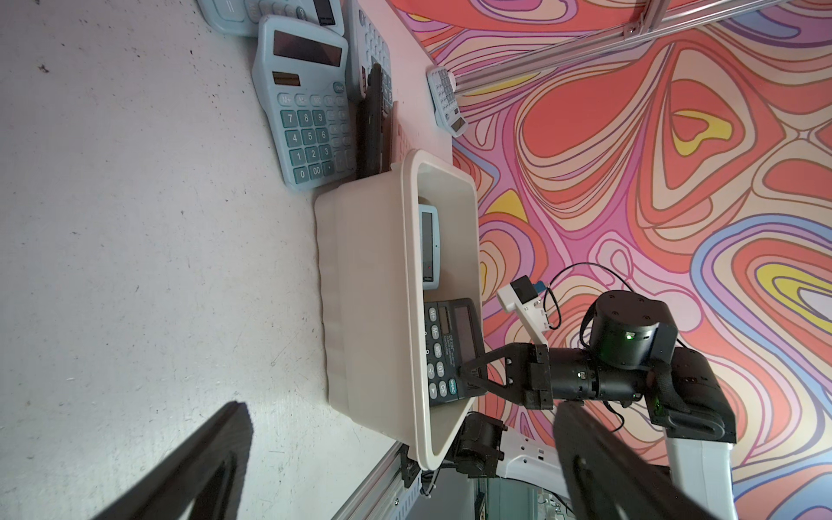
If the robot picked up the black calculator near (455, 343), would it need to carry it left or right to reach the light blue calculator near (299, 69)?
left
Should the gripper move up or down in the image if it needs to get away from the light blue calculator near (299, 69)?
down
Moving the light blue calculator near (299, 69) toward the black calculator near (455, 343): up or down, as seen in the picture?
down
